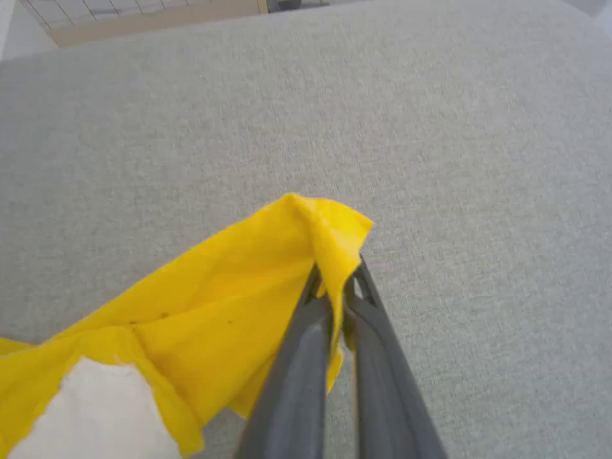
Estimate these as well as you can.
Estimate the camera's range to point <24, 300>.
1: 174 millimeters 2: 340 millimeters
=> 1
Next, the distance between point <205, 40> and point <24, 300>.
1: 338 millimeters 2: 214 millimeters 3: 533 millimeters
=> 2
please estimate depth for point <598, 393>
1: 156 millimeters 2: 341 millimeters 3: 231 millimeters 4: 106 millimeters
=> 1
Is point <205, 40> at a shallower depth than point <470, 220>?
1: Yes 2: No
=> 2
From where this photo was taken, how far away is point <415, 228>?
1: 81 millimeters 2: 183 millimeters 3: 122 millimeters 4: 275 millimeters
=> 2
